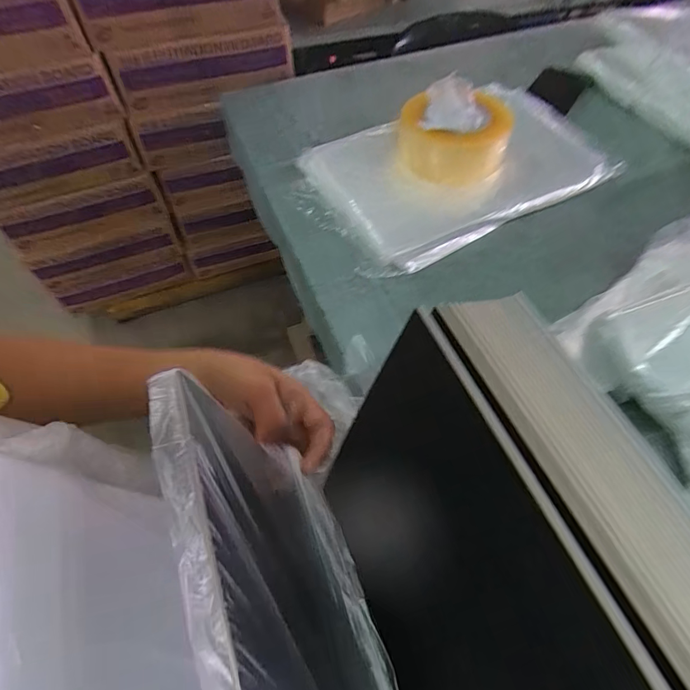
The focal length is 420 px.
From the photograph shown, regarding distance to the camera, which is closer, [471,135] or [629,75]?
[471,135]

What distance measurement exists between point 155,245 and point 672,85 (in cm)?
131.4

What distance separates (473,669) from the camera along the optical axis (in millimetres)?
315

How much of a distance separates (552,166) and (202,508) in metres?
0.593

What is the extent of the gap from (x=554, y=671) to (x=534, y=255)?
0.390 metres

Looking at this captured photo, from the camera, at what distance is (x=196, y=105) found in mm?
1169

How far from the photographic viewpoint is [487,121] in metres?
0.512

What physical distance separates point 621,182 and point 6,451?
0.677m

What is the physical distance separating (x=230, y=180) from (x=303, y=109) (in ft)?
1.955

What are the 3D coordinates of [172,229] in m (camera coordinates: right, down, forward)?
(-0.535, -0.358, 1.304)

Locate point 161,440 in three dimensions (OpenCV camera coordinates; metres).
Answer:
(-0.060, 0.031, 0.138)

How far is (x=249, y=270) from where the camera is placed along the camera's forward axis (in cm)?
147.7

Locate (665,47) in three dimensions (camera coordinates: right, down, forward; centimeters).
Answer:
(53.2, -49.3, 69.8)

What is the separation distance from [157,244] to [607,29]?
49.18 inches

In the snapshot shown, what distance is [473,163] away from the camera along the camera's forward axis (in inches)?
20.95

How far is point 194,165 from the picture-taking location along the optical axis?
116.6 cm

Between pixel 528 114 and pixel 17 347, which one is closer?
pixel 17 347

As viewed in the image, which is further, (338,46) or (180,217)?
(338,46)

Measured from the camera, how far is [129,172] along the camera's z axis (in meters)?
1.138

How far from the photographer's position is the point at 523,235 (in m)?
0.499

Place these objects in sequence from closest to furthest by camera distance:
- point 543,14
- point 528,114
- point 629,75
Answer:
point 528,114 → point 629,75 → point 543,14

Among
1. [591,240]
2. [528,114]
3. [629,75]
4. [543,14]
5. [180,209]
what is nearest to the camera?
[591,240]

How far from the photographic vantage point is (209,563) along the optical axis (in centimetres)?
12.1
